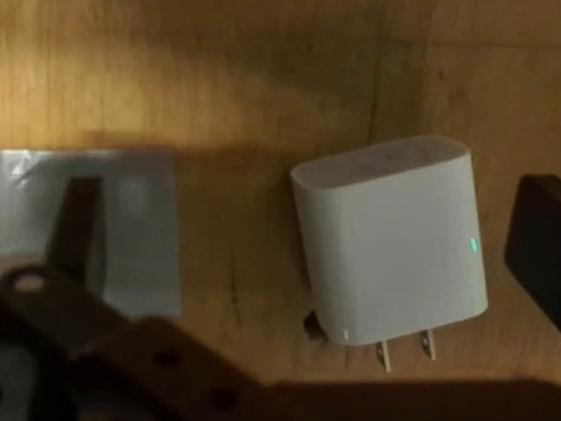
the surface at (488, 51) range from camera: 21.0 centimetres
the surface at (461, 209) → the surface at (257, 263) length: 5.7 centimetres
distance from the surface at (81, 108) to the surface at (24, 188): 2.6 centimetres
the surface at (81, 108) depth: 18.8 centimetres
